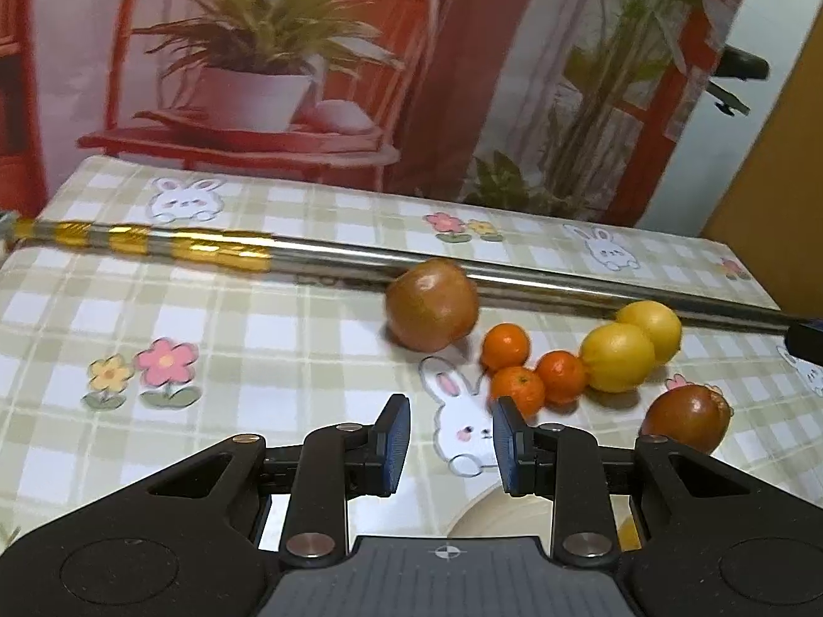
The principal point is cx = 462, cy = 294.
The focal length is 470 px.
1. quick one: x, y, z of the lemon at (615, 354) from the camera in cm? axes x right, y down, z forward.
(12.3, 4.4, 32.9)
